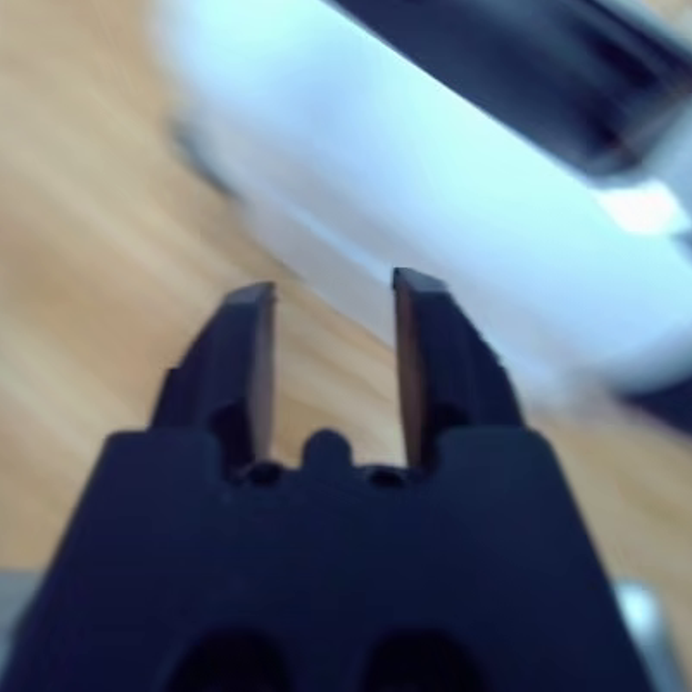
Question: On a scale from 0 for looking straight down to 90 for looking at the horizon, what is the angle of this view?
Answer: approximately 7°

